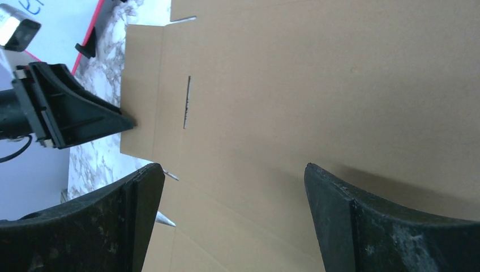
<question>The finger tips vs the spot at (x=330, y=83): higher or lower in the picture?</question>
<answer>In the picture, the finger tips appear lower than the spot at (x=330, y=83).</answer>
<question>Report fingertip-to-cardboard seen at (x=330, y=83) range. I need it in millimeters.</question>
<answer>Looks like 87 mm.</answer>
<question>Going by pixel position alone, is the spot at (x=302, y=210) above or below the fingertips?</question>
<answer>The spot at (x=302, y=210) appears below the fingertips in the 2D image.</answer>
